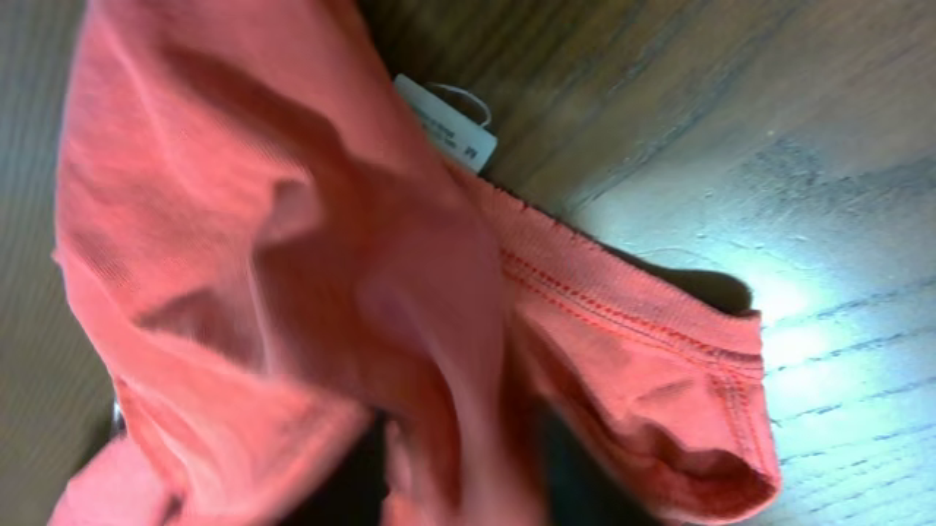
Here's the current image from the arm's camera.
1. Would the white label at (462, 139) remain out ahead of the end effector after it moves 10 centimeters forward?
No.
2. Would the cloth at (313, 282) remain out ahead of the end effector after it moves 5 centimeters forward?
No.
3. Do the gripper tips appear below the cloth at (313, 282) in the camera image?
Yes.
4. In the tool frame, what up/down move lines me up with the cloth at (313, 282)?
Up: 2.1 centimeters.
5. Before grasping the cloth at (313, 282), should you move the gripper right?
No.
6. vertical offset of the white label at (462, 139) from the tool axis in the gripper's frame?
Up: 4.8 centimeters.
